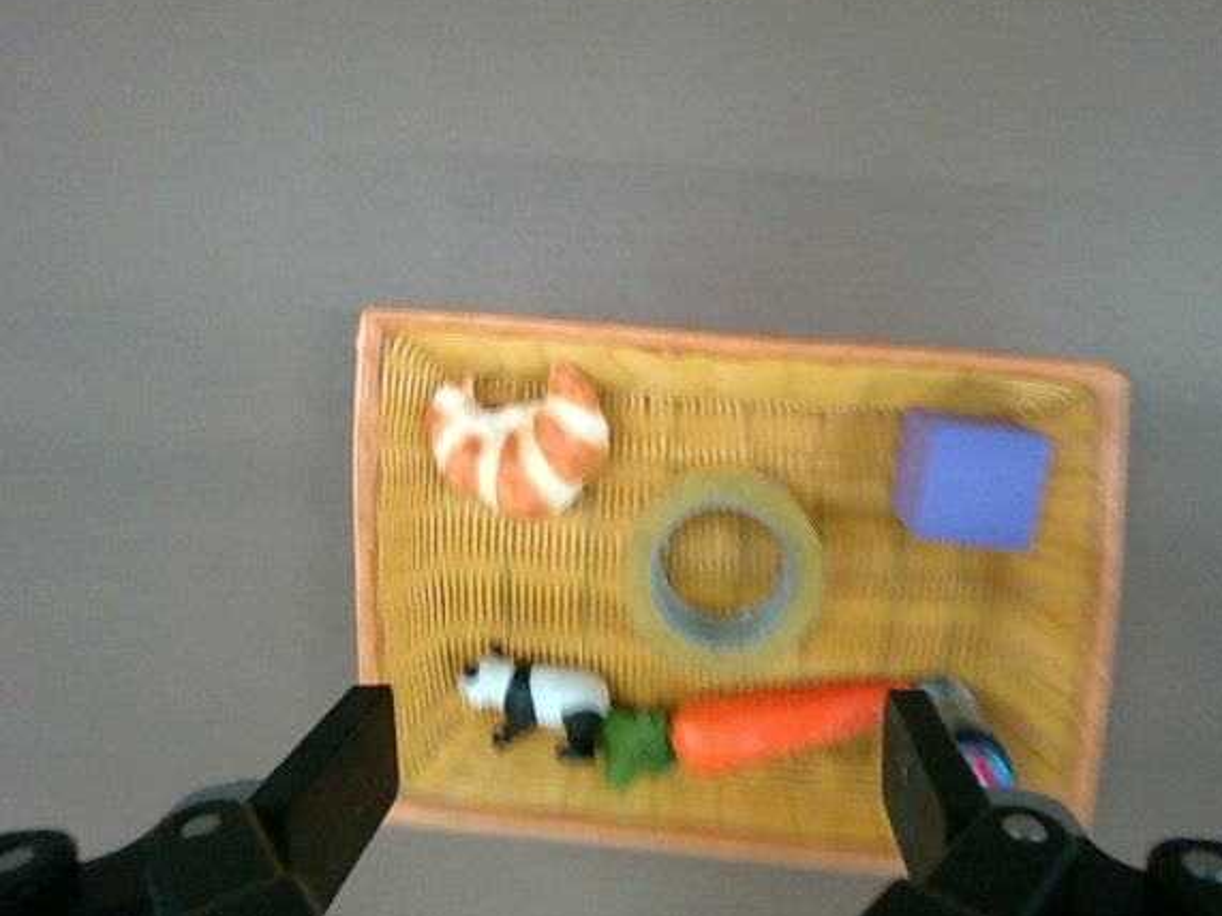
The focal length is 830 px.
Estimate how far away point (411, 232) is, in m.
0.485
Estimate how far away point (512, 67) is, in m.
0.472
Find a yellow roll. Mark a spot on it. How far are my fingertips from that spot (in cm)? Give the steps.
Where the fingertips would meet: pixel (639, 738), depth ≈ 16.4 cm
Yellow roll: pixel (681, 630), depth ≈ 46.0 cm
Forward = object depth − fingertip depth = 46.0 − 16.4 = 29.6 cm
Right of the fingertips ≈ 0.5 cm
Down from the fingertips ≈ 5.2 cm
Total distance = √(forward² + right² + down²) = √(29.6² + 0.5² + 5.2²) = 30.1 cm
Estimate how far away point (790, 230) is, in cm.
47.6
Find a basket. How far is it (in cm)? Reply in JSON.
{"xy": [454, 576], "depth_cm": 50.3}
